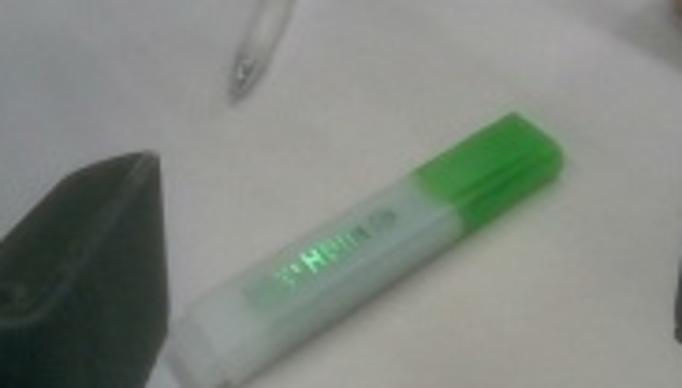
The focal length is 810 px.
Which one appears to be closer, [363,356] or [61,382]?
[61,382]

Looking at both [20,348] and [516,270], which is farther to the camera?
[516,270]

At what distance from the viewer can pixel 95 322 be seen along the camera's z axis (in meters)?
0.078

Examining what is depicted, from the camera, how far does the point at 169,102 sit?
0.294 m

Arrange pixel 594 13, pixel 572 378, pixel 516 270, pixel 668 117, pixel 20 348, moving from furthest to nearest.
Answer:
pixel 594 13 > pixel 668 117 > pixel 516 270 > pixel 572 378 > pixel 20 348

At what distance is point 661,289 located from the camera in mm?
211

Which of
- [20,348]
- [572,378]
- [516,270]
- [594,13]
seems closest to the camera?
[20,348]

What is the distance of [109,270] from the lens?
0.082 meters

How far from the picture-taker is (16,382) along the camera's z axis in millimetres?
67

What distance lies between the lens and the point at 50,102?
11.99 inches

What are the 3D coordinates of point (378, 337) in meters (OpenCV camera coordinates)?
(0.010, 0.037, 0.214)

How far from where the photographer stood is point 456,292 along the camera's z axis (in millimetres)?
220

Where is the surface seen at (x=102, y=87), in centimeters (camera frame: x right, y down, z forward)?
(-9.0, -4.0, 30.6)

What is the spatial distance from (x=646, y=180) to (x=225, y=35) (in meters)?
0.168

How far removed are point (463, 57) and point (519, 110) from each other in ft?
0.114

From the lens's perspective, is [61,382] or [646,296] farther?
[646,296]

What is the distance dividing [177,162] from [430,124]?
0.280 feet

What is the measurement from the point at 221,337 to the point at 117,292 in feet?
0.404

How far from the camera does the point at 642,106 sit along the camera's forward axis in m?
0.258

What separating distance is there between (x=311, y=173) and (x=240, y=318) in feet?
0.217

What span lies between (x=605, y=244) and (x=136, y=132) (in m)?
0.161

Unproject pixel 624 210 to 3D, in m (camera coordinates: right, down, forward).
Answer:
(0.081, 0.005, 0.230)

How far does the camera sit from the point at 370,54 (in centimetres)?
29.6
